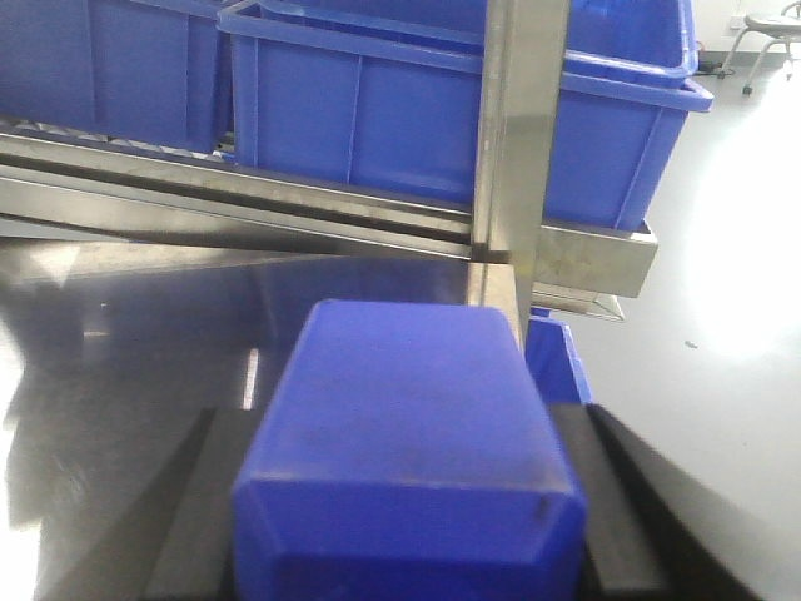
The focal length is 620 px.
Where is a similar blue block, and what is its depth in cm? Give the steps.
Position in the image: (407, 475)
Endpoints: (249, 451), (561, 451)
Span in the image = 561 - 249 = 312 px
Actual span ≈ 4.0 cm
Distance = focal length * actual span / span in the image = 620 * 4.0 / 312 = 7.9 cm
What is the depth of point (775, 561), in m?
0.075
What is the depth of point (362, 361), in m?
0.103
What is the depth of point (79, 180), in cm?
65.0
